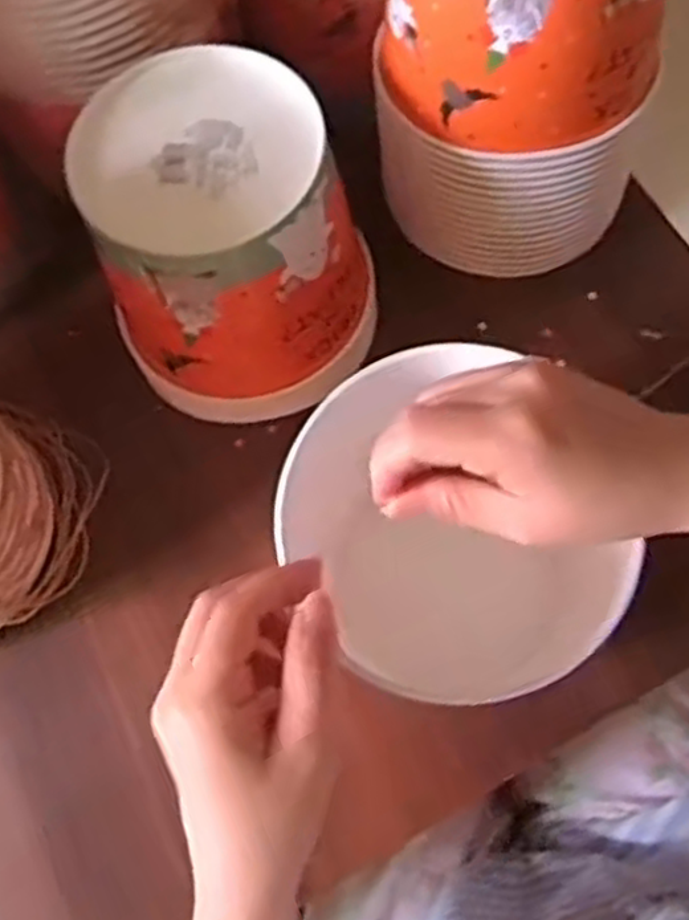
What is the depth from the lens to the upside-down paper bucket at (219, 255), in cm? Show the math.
Edges: (163, 51), (285, 416)
Actual span parallel to the image plane: about 21.8 cm
Span in the image = sqrt((285 - 163)^2 + (416 - 51)^2) = 385 px
Focal length: about 880 px
Depth = focal length * actual span / span in the image = 880 * 21.8 / 385 = 49.8 cm
